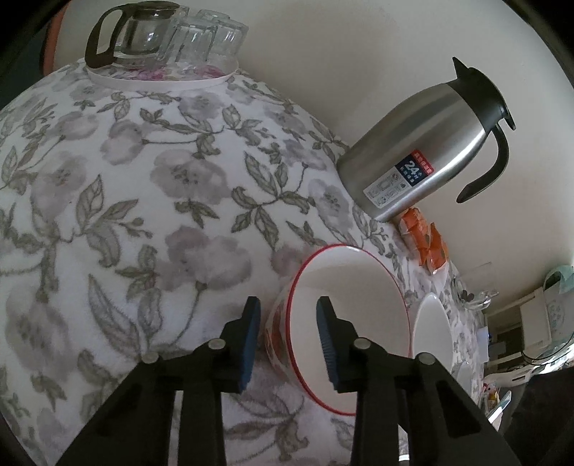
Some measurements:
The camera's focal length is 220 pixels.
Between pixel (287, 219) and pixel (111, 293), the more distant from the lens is pixel (287, 219).
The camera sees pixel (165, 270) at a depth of 13.4 cm.
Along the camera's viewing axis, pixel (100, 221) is 11.7 cm out.
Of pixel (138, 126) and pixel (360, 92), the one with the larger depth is pixel (360, 92).
